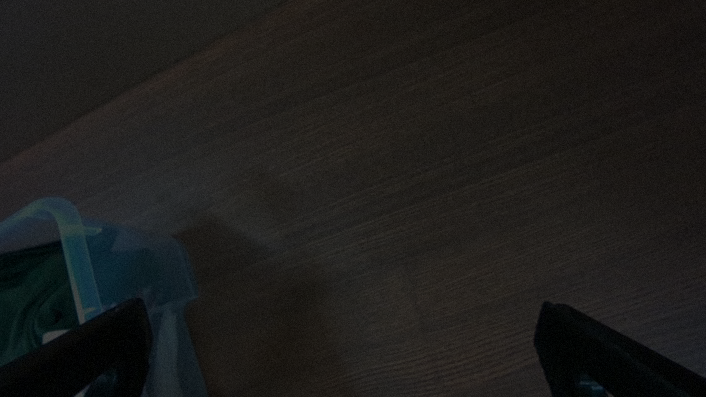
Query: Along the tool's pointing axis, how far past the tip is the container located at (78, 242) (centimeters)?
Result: 7.9 centimeters
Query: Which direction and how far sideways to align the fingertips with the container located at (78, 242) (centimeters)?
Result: 12.6 centimeters to the left
